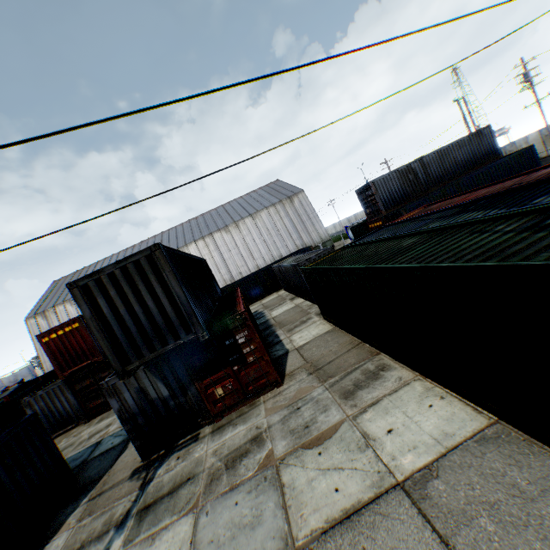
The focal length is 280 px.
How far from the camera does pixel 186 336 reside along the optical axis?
774 cm

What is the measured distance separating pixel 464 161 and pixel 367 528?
90.5ft

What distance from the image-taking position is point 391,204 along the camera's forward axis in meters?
22.4

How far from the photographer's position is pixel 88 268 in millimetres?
51531

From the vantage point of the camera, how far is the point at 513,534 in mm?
3389

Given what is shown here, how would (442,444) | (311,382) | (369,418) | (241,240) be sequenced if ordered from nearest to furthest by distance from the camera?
(442,444), (369,418), (311,382), (241,240)

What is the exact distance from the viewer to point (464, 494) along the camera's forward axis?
4035mm

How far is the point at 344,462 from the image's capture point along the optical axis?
5.51 meters

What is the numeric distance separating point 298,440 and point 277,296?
2135 cm

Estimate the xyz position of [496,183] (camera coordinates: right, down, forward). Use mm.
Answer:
(8757, -3622, 10883)

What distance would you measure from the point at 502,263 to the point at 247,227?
43.2 meters

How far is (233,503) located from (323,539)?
91.5 inches

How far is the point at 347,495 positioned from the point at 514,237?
524cm

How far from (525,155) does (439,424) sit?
2563 centimetres

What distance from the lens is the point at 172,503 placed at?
6.70m

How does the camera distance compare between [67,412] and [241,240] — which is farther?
[241,240]

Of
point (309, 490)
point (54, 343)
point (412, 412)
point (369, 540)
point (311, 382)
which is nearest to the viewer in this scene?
point (369, 540)

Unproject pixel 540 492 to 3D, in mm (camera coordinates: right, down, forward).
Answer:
(3529, 2890, 3648)

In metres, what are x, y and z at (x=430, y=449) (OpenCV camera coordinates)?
(2.78, 3.13, 4.93)

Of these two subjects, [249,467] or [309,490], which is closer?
[309,490]

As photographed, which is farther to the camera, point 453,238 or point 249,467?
point 249,467

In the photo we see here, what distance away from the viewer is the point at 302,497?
521 cm

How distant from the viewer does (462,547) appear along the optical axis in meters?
3.49
